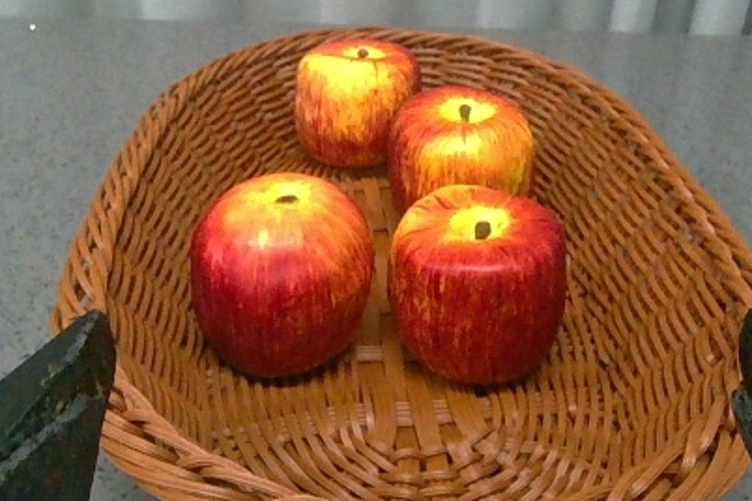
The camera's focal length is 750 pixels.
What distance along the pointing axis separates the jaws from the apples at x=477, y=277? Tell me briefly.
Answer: 11.9 cm more.
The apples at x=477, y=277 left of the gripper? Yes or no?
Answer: No.
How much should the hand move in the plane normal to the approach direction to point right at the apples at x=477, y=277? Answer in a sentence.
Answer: You'd move 3.5 cm to the right and 8.7 cm down.
